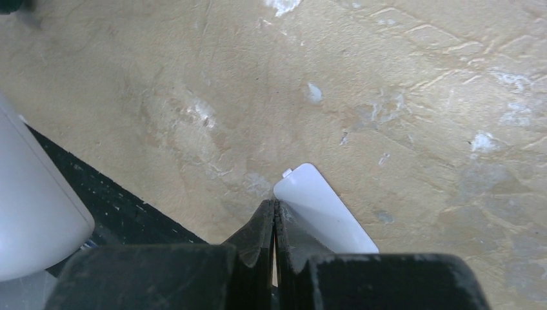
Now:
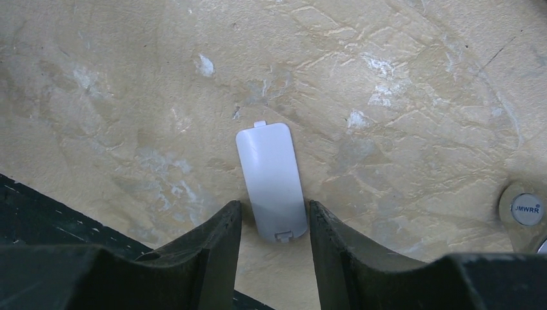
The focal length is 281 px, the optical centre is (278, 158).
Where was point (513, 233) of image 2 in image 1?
out of view
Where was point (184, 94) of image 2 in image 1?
[292, 122]
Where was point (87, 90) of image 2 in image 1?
[205, 121]
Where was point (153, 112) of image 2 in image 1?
[262, 140]
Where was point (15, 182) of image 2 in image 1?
[144, 202]
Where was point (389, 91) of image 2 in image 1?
[527, 108]
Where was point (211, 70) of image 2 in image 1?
[319, 97]
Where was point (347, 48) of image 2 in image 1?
[471, 64]
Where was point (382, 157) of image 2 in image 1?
[518, 186]
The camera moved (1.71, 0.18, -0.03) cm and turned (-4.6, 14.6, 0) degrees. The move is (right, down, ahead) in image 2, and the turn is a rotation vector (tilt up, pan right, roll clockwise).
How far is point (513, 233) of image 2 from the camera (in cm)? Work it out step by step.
In image 1: out of view, so can't triangulate
Depth by eye: about 13.7 cm
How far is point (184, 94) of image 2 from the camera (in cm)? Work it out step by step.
In image 1: (292, 122)
Lens distortion: small
Without the rotation = (292, 122) rotated by (4.6, -14.6, 0) degrees = (219, 98)
Parallax in x = 219 - 184 = 35 px
Pixels from centre = 219 - 278 = -59 px
Depth = (focal length * move right - pixels from centre * move ahead) / parallax = (281 * 1.71 - (-59) * (-0.03)) / 35 = (480.51 - 1.77) / 35 = 478.74 / 35 = 13.7 cm
